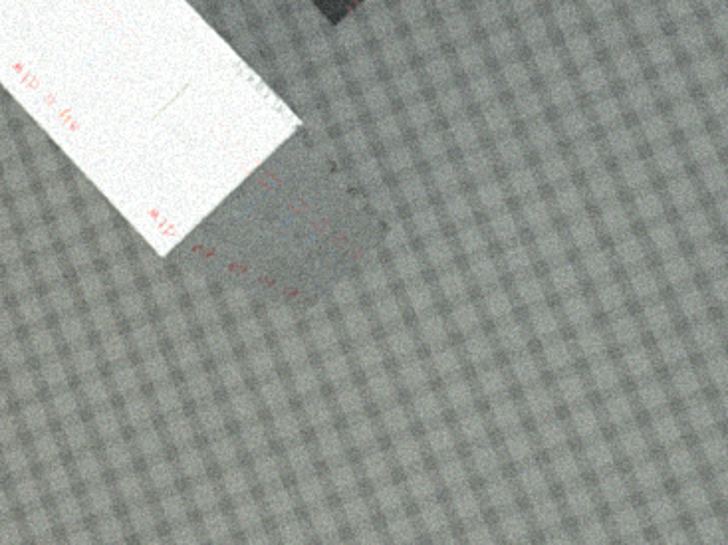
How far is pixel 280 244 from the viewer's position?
599 millimetres

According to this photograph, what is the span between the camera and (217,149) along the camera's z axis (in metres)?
0.482

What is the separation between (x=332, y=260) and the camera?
0.712 m

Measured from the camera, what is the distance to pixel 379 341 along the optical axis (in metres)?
0.768

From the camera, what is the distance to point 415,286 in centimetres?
76.8

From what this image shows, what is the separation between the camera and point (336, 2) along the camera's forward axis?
75.0 cm

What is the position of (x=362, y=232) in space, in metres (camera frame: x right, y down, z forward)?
(-0.001, -0.017, 0.713)

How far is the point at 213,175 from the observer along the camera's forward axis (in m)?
0.481

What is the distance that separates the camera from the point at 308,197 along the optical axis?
0.570 meters

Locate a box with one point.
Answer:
[60,8]
